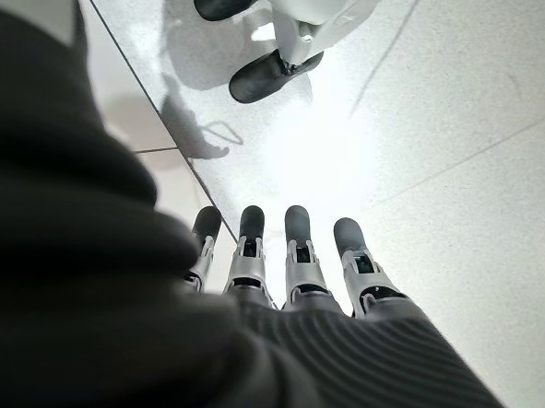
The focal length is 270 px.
I want to know how far the surface at (273, 64) is from the camera. Give it in centimetres. Answer: 47.2
What depth does the camera see the surface at (511, 326) at in centimetres? Answer: 66.2
What's the distance from my viewpoint to the surface at (448, 308) in centimetres? Answer: 64.6
Range to the surface at (476, 233) in centimetres? Answer: 60.8
Report the depth value at the surface at (520, 61). Give it in centimetres. Answer: 53.0
Quick one: depth of the surface at (433, 137) in centimetres? Answer: 55.7
Tell me the distance between the camera and the surface at (311, 210). Give it in centimetres. Answer: 58.0
